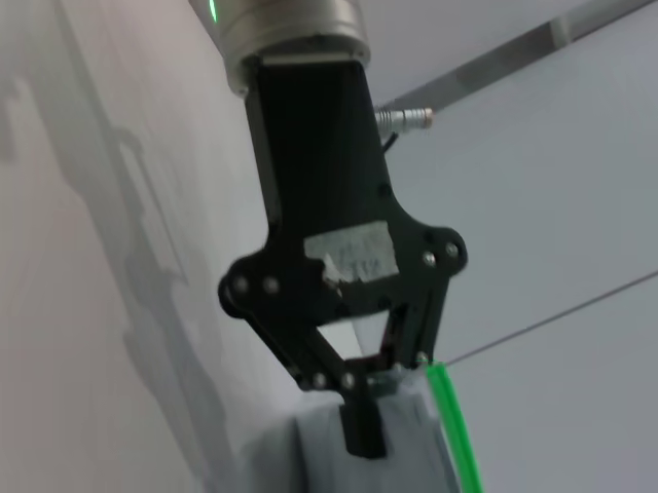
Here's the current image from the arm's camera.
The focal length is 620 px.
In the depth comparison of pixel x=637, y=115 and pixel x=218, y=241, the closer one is pixel x=218, y=241.
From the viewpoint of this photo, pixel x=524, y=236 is 69.3 cm away.
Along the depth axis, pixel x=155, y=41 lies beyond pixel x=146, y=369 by 22.3 cm.
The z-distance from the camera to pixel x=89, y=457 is 15.3 cm.
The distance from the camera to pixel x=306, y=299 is 19.6 cm.
